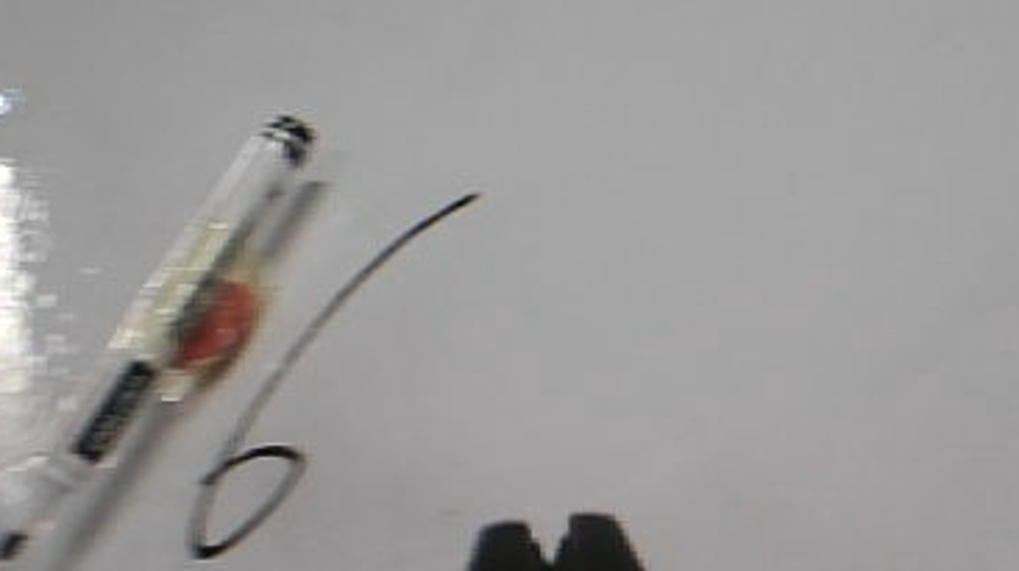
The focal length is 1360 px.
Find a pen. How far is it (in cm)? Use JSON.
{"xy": [165, 327], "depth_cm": 36.6}
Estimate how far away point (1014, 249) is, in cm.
25.6
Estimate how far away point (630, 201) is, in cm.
32.5
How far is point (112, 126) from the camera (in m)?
0.516
